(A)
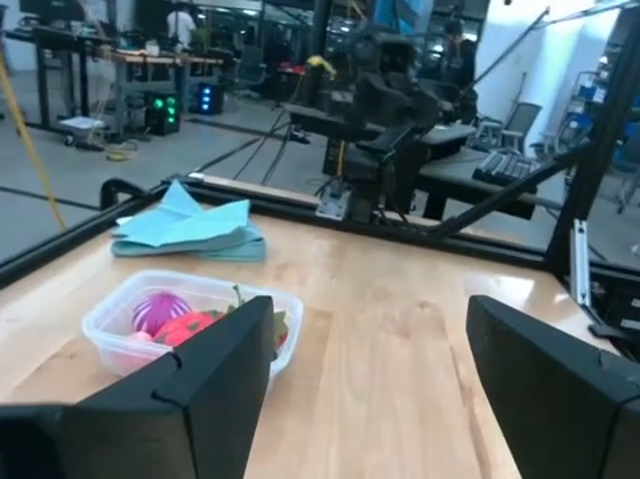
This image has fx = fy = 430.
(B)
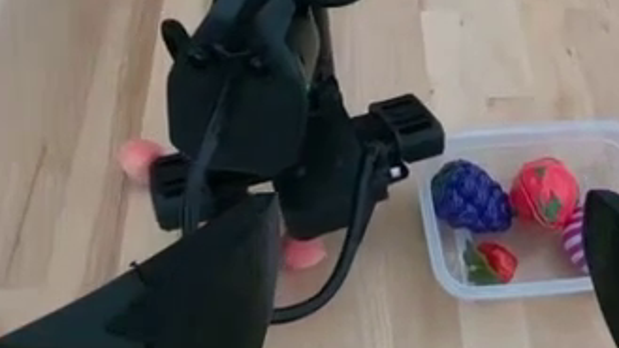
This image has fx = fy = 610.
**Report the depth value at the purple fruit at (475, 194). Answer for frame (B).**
41.7 centimetres.

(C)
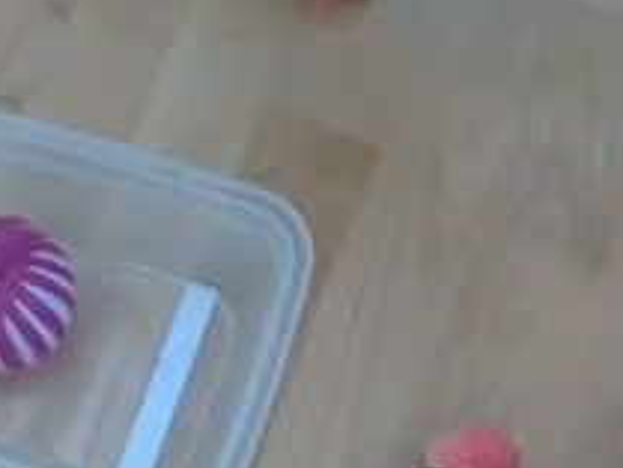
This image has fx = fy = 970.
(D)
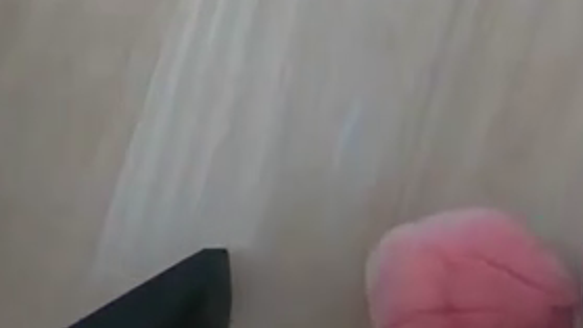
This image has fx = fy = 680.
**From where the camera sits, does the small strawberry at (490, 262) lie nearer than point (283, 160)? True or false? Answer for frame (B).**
False.

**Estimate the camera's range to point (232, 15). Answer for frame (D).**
11.9 centimetres.

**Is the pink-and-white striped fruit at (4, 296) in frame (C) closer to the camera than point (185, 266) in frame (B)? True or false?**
False.

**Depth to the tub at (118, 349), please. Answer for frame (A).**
34.7 centimetres.

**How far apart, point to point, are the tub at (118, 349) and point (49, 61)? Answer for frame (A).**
465.8 centimetres.

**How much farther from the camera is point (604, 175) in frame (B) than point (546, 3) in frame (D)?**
34.0 centimetres.

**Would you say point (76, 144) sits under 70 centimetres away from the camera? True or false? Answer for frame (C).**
True.

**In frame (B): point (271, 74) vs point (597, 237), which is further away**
Point (271, 74).

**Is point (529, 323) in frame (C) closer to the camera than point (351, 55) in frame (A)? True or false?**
True.

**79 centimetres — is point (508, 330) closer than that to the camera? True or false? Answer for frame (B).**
True.

